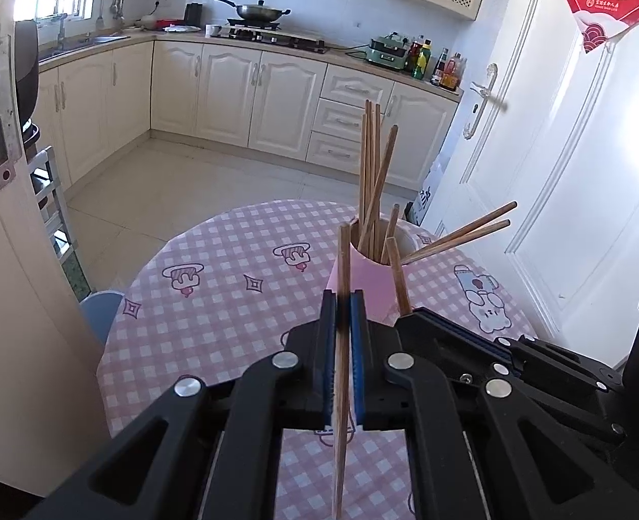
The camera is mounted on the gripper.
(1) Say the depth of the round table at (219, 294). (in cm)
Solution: The camera is 35.4 centimetres from the round table at (219, 294).
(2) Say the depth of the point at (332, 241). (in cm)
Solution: The camera is 46.4 centimetres from the point at (332, 241).
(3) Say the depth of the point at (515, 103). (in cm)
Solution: The camera is 59.7 centimetres from the point at (515, 103).
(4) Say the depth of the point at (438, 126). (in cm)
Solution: The camera is 166.9 centimetres from the point at (438, 126).
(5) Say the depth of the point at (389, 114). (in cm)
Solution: The camera is 167.6 centimetres from the point at (389, 114).
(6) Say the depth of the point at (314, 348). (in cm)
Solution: The camera is 8.9 centimetres from the point at (314, 348).
